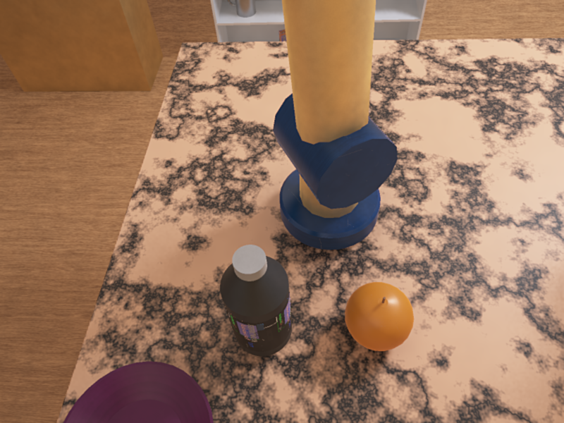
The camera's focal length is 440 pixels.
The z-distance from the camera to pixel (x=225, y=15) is 176.2 cm.
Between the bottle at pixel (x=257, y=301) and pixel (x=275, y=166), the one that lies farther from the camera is pixel (x=275, y=166).
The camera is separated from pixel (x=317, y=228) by 55.3 cm.
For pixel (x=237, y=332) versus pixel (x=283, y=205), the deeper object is pixel (x=283, y=205).
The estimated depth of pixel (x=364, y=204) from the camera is 57.2 cm.
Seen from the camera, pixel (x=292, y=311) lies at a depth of 52.5 cm.
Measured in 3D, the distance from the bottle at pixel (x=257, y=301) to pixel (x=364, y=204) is 23.0 cm.
